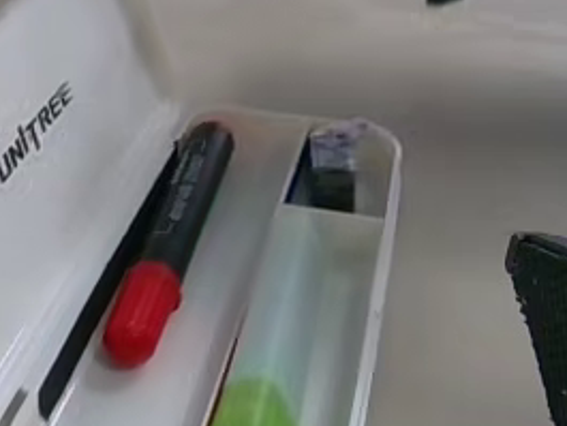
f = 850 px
### Find the depth of the point at (80, 20).
299 mm

### Please report the distance between the lens and the red marker at pixel (161, 247).
280 mm

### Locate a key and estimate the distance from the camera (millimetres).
not in view

